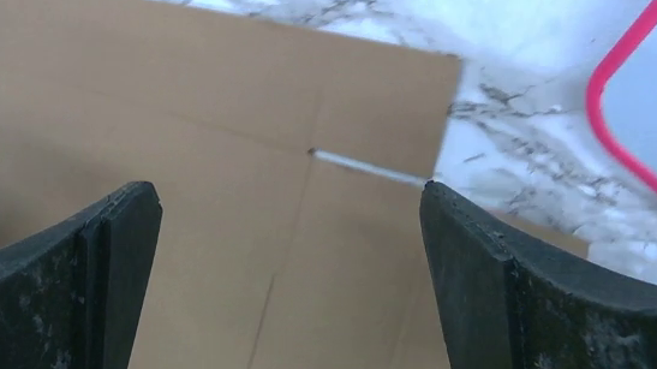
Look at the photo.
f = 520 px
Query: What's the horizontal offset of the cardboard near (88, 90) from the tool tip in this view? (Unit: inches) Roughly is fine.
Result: 5 inches left
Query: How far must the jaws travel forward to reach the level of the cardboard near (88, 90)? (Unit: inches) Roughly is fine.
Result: ~5 inches
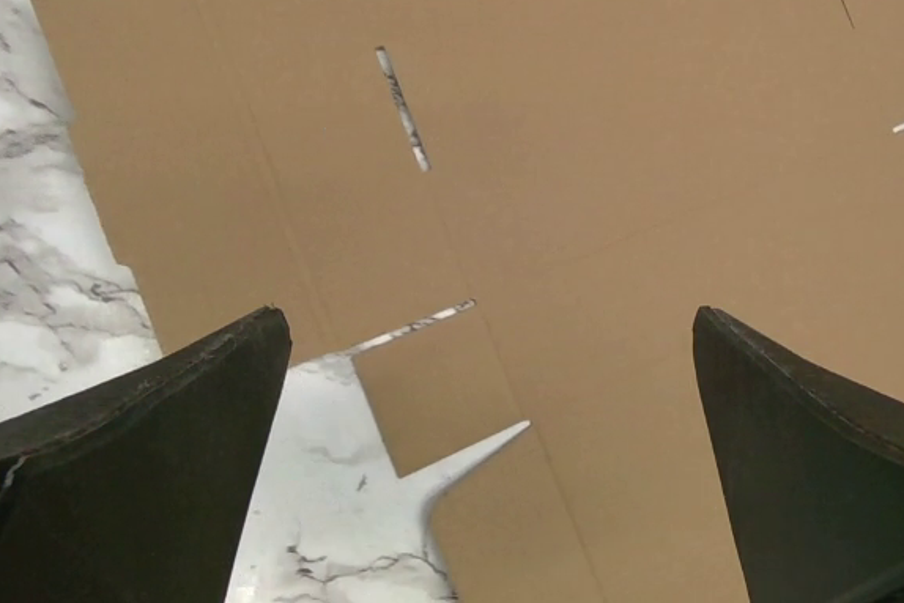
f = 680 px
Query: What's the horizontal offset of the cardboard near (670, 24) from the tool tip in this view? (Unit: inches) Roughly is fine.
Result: 3 inches right
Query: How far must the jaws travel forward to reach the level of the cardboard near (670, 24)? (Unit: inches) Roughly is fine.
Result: ~9 inches
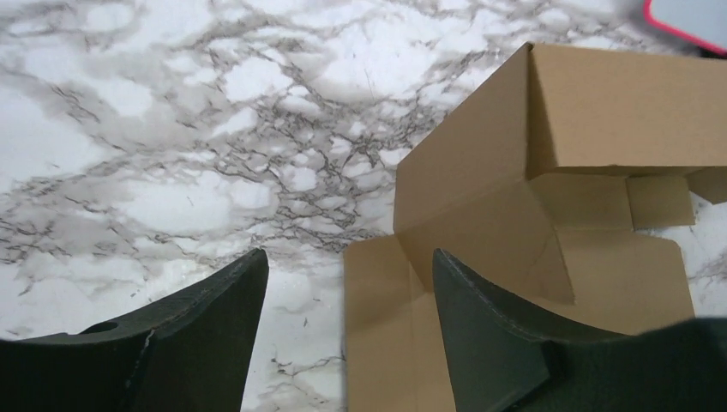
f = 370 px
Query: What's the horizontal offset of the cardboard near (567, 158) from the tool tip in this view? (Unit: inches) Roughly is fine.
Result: 4 inches right
